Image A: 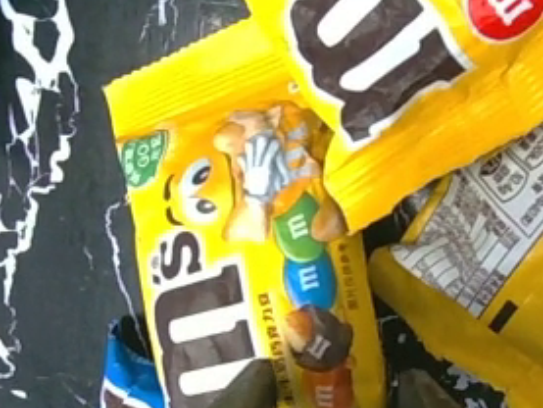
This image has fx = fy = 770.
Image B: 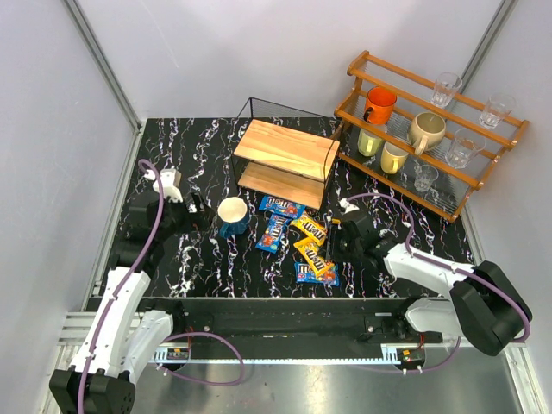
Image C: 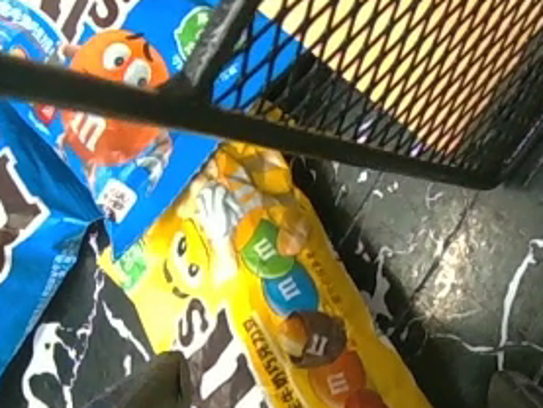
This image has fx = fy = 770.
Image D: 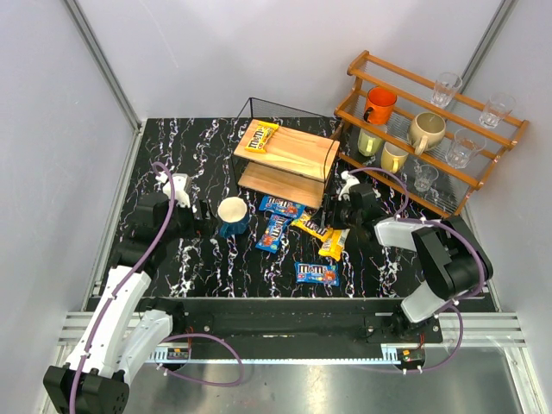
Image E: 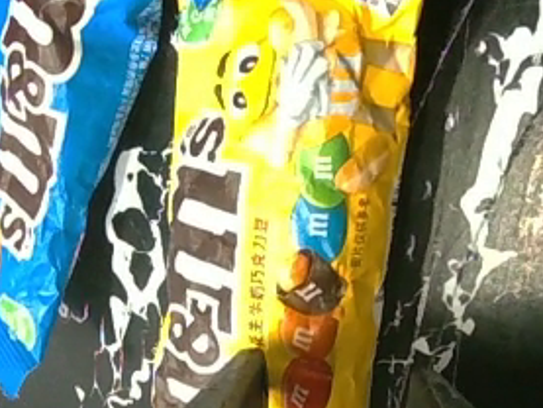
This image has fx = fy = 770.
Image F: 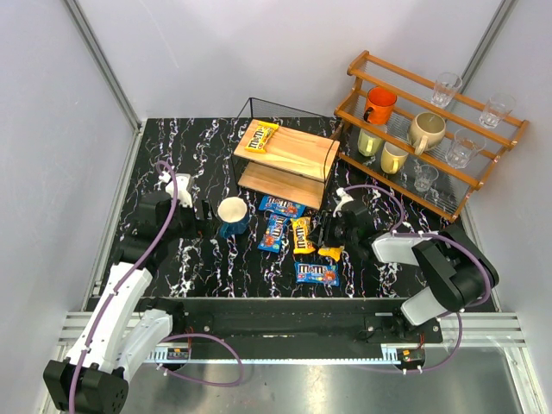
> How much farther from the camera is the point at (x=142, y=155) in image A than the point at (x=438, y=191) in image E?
3.0 centimeters
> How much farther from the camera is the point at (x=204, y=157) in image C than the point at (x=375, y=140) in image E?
4.1 centimeters
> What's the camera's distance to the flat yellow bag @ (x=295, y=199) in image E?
Approx. 13.8 centimeters
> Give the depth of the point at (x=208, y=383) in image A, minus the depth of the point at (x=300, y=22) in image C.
7.3 centimeters
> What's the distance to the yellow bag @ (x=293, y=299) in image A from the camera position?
Approx. 14.6 centimeters
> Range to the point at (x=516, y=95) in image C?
Approx. 13.5 centimeters
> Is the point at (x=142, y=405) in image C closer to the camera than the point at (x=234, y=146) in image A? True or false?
True
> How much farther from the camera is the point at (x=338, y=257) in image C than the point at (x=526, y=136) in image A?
3.6 centimeters
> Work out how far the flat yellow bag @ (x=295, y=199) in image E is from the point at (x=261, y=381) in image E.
Approx. 3.4 centimeters
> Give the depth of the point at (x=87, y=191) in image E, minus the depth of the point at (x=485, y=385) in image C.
4.5 centimeters
